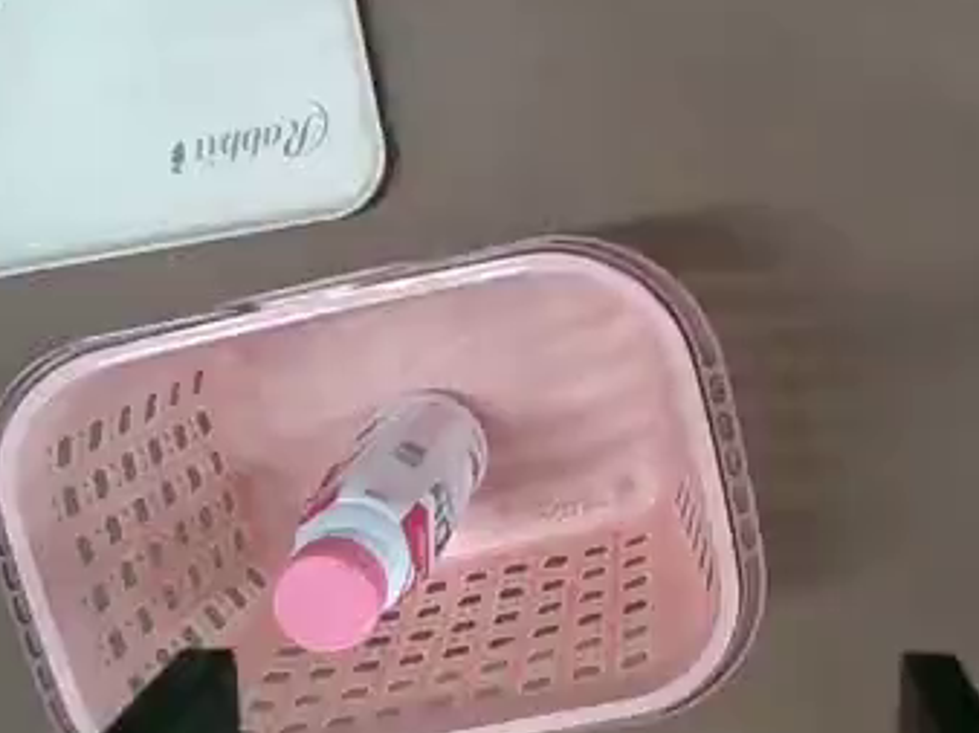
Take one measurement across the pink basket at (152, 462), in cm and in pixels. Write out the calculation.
Real span ~ 29.8 cm
Edges: (8, 591), (742, 451)
Span in pixels = sqrt((742 - 8)**2 + (591 - 451)**2) = 747 px
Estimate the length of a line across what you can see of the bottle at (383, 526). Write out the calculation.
Real span ~ 5.7 cm
Edges: (321, 482), (432, 561)
Span in pixels = sqrt((432 - 321)**2 + (561 - 482)**2) = 136 px
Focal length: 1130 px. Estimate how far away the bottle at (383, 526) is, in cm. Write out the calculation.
Distance from the camera = focal length * real span / span in pixels = 1130 * 5.7 / 136 = 47.4 cm
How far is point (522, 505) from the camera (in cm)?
61.4
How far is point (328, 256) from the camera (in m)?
0.598
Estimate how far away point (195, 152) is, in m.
0.586
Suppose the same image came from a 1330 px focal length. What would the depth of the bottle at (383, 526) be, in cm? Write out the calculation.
Distance from the camera = focal length * real span / span in pixels = 1330 * 5.7 / 136 = 55.7 cm
